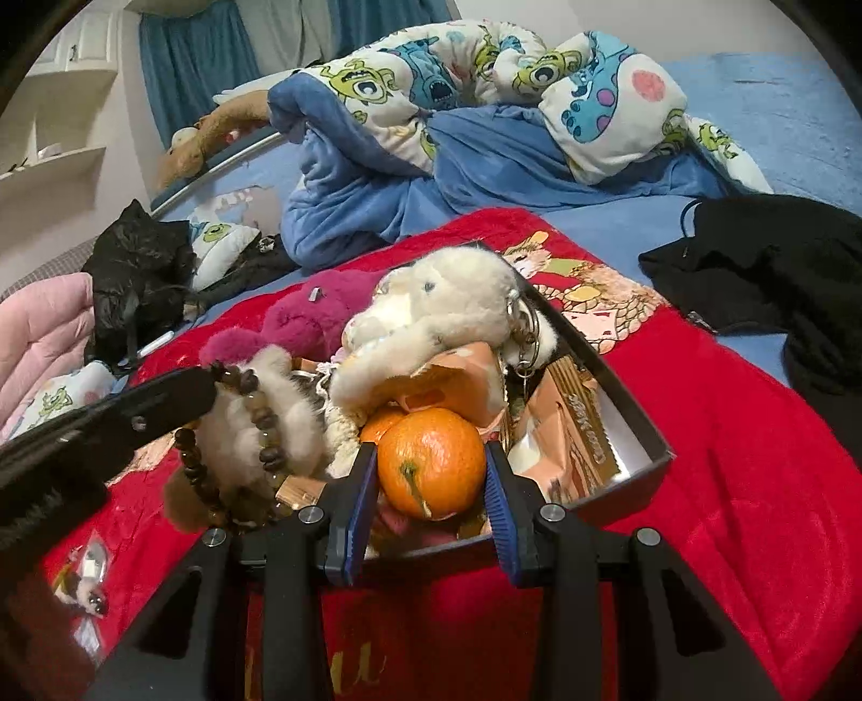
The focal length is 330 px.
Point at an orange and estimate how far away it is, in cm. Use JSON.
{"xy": [431, 460], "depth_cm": 10.1}
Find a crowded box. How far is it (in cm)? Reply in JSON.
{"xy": [641, 425], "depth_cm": 11.4}
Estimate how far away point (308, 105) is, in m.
0.521
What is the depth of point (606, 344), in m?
0.200
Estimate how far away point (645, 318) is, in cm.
20.3
